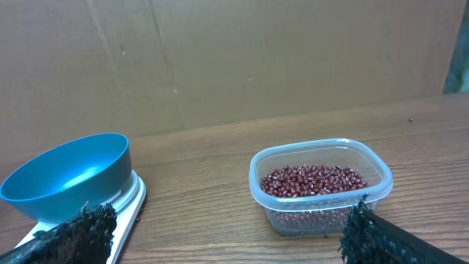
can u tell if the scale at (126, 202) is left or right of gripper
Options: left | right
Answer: left
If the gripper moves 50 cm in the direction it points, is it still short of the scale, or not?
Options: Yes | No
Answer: No
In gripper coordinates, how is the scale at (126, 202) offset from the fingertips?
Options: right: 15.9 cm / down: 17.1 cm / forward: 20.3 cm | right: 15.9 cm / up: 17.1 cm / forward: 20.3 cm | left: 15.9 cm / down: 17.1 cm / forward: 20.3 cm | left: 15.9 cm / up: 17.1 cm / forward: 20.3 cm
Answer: left: 15.9 cm / down: 17.1 cm / forward: 20.3 cm
